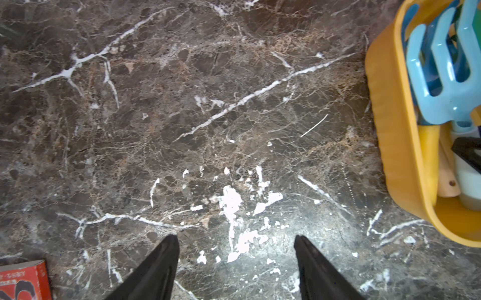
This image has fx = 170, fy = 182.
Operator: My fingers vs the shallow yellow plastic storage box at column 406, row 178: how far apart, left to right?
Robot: About 178 millimeters right, I think.
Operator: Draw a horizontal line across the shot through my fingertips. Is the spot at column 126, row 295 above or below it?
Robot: In the shot, the spot at column 126, row 295 is below the fingertips.
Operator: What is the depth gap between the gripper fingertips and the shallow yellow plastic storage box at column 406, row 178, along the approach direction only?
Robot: I'd say 80 millimeters.
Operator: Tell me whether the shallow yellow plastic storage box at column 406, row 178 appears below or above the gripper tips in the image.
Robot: The shallow yellow plastic storage box at column 406, row 178 appears above the gripper tips in the image.
